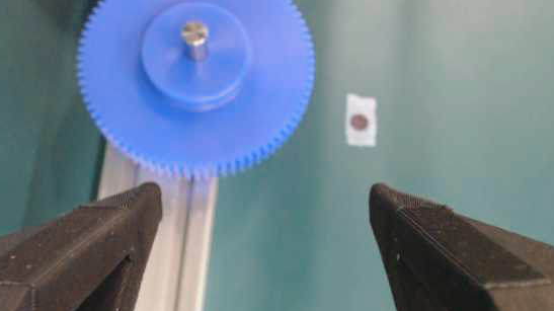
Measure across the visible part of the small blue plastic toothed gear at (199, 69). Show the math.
Real size ≈ 12.3 cm
Edges: (78, 69), (314, 69)
Size in pixels = 314 - 78 = 236 px
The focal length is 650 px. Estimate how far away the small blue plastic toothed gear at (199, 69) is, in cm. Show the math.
Distance from the camera = focal length × real size / size in pixels = 650 × 12.3 / 236 = 33.9 cm
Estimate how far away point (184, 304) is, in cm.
34.5
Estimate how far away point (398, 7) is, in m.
0.422
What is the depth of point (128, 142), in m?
0.324
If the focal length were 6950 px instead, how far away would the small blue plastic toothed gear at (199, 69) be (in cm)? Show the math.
Distance from the camera = focal length × real size / size in pixels = 6950 × 12.3 / 236 = 362.2 cm
